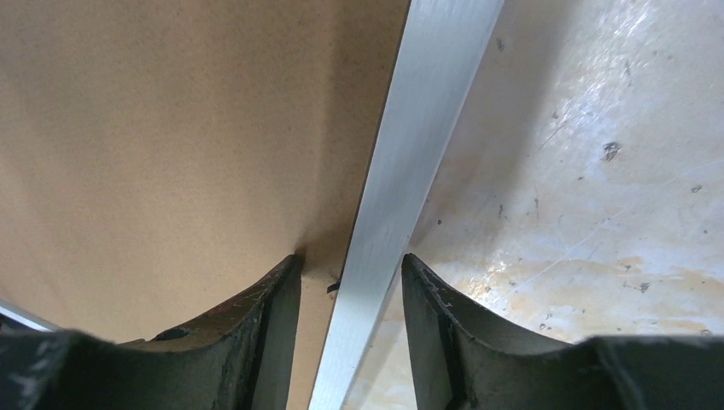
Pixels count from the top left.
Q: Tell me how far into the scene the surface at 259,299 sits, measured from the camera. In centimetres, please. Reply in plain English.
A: The range from the camera to the surface at 259,299 is 9.3 centimeters.
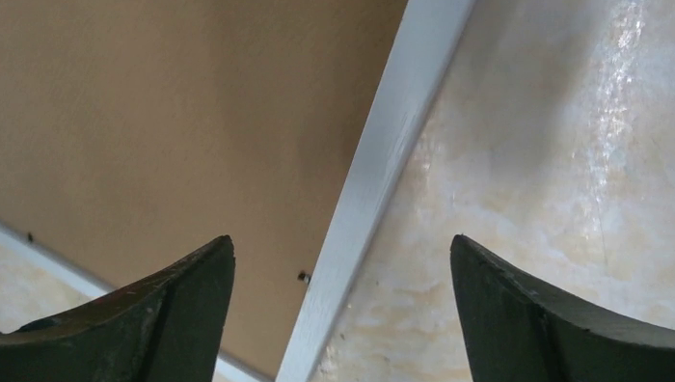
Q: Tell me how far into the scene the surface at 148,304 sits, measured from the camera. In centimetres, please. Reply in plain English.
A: The range from the camera to the surface at 148,304 is 8.7 centimeters.
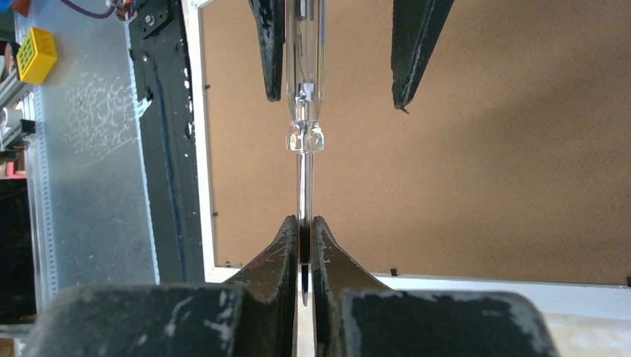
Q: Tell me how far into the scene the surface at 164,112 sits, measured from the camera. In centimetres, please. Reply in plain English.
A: The range from the camera to the surface at 164,112 is 45.2 centimeters.
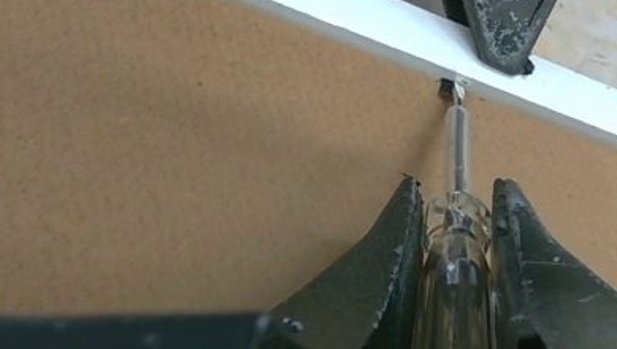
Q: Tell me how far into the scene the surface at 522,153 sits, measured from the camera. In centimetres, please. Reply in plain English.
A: The range from the camera to the surface at 522,153 is 18.6 centimeters.
